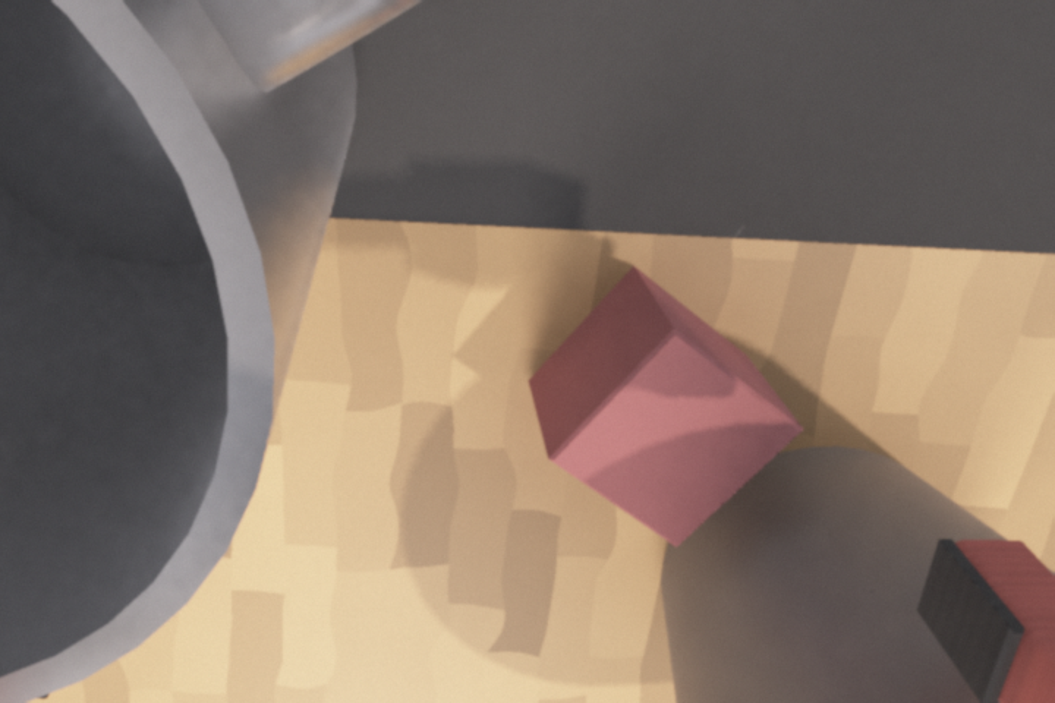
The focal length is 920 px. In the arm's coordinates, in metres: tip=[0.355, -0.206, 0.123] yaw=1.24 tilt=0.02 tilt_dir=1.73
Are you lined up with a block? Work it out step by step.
Block: pixel (657, 409)
Where the gripper would land: (472, 332)
Gap right in the picture ≈ 0.028 m
Gap up in the picture ≈ -0.001 m
Picture right, in the arm's axes = (cos(yaw), sin(yaw)) = (cos(1.24), sin(1.24)) = (0.325, 0.946)
Picture up, in the arm's axes = (-sin(yaw), cos(yaw)) = (-0.946, 0.325)
Move = gap right × picture right + gap up × picture up = 0.028 × (0.325, 0.946) + (-0.001) × (-0.946, 0.325) = (0.010, 0.026) m
Target = tip + move = (0.355, -0.206) + (0.010, 0.026) = (0.365, -0.180) m
Length of the move = √(0.010² + 0.026²) = 0.028 m
Lined up (within 0.02 m)? 0.028 ≥ 0.02, so no
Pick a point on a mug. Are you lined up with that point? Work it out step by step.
Mug: pixel (52, 318)
Where the gripper would land: (472, 332)
Gap right in the picture ≈ -0.063 m
Gap up in the picture ≈ 0.015 m
Picture right, in the arm's axes = (cos(yaw), sin(yaw)) = (cos(1.24), sin(1.24)) = (0.325, 0.946)
Picture up, in the arm's axes = (-sin(yaw), cos(yaw)) = (-0.946, 0.325)
Move = gap right × picture right + gap up × picture up = -0.063 × (0.325, 0.946) + 0.015 × (-0.946, 0.325) = (-0.035, -0.055) m
Target = tip + move = (0.355, -0.206) + (-0.035, -0.055) = (0.320, -0.261) m
Length of the move = √((-0.035)² + (-0.055)²) = 0.065 m
Lined up (within 0.02 m)? 0.065 ≥ 0.02, so no
